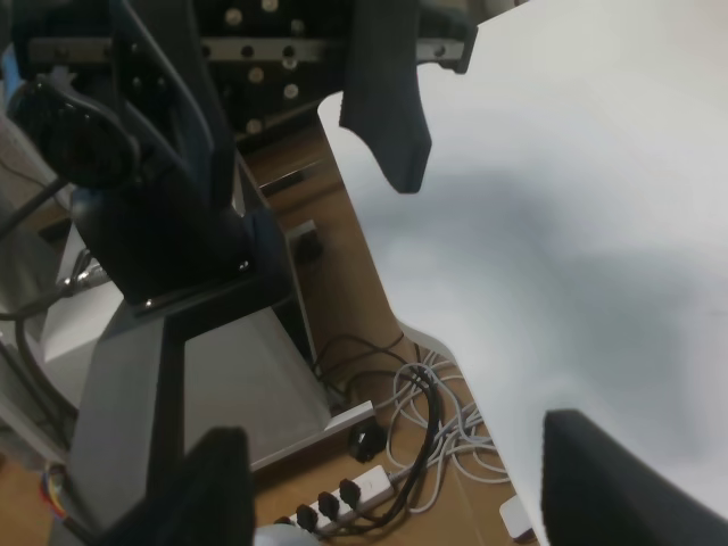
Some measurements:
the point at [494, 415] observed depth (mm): 356
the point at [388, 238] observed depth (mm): 510
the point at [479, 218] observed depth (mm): 492
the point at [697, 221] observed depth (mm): 414
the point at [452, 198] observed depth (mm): 524
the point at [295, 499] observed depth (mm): 1153
